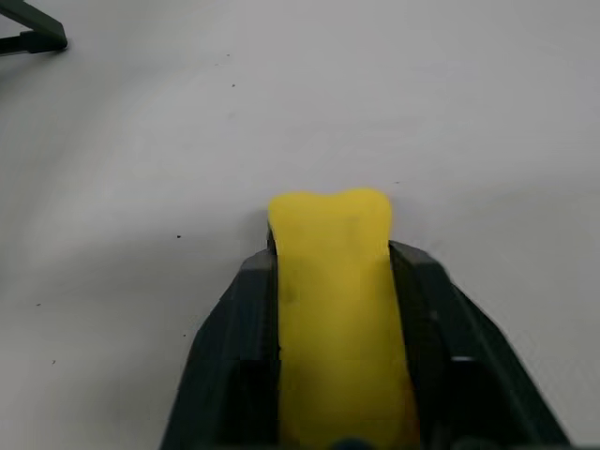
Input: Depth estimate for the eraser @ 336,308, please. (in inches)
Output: approx. 3.5 inches
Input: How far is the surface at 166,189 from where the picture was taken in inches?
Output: approx. 5.1 inches
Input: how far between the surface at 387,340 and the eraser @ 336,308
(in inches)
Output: approx. 0.5 inches
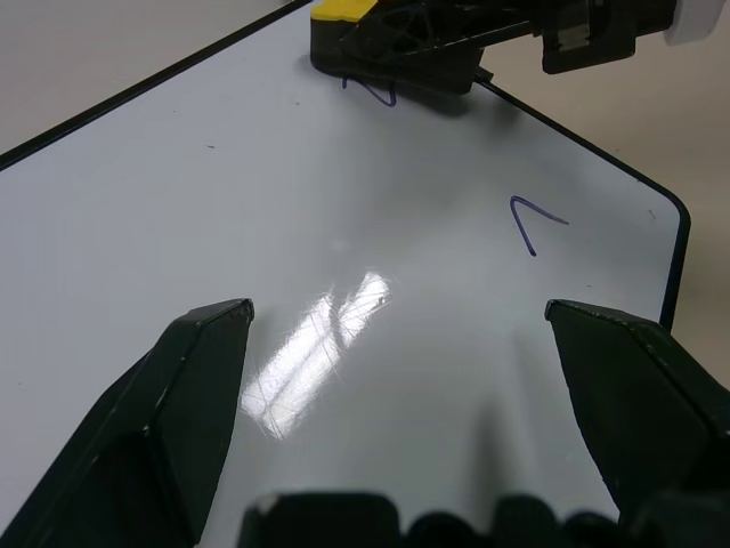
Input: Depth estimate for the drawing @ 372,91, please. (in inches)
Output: approx. 7.2 inches
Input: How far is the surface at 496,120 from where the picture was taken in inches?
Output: approx. 7.5 inches
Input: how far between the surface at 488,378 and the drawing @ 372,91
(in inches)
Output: approx. 4.8 inches
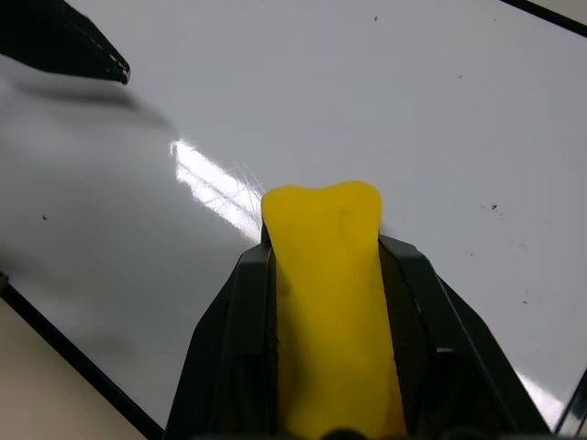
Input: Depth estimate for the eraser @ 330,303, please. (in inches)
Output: approx. 3.5 inches
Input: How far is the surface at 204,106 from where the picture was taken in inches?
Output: approx. 5.2 inches
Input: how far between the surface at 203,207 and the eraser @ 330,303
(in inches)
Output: approx. 2.2 inches
